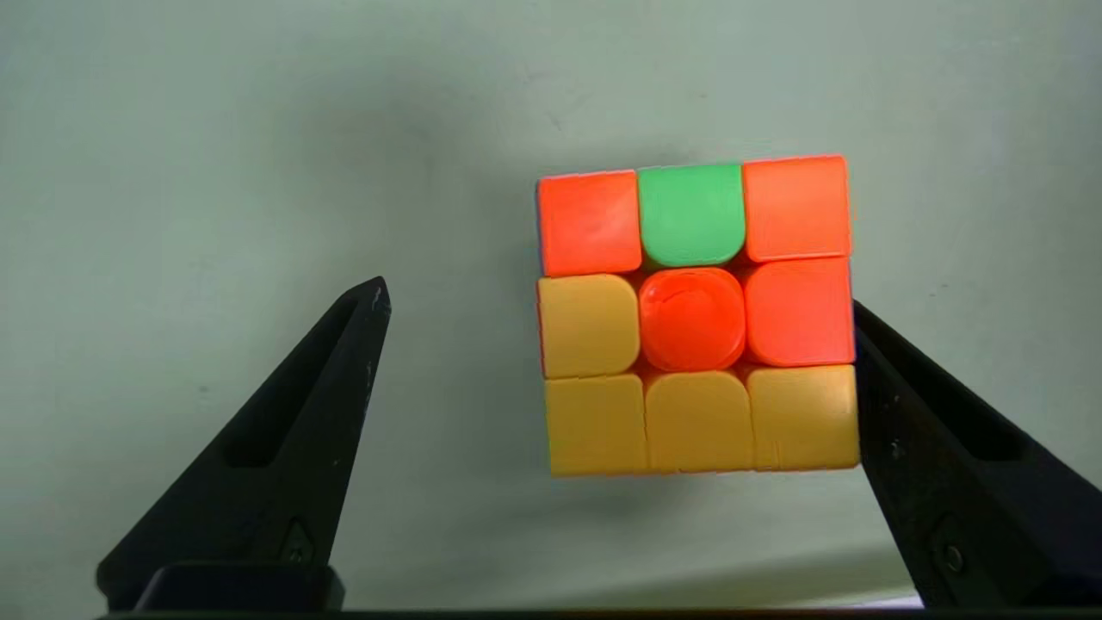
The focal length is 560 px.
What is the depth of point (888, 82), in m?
0.147
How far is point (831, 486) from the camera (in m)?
0.148
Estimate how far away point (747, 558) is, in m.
0.151
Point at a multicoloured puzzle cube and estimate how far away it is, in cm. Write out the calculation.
Location: (698, 306)
Edges: (540, 323), (851, 311)
Apparent size = √((851 - 540)² + (323 - 311)²) = 311 px
True size ≈ 5.4 cm
Distance from the camera = focal length × true size / apparent size = 560 × 5.4 / 311 = 9.7 cm
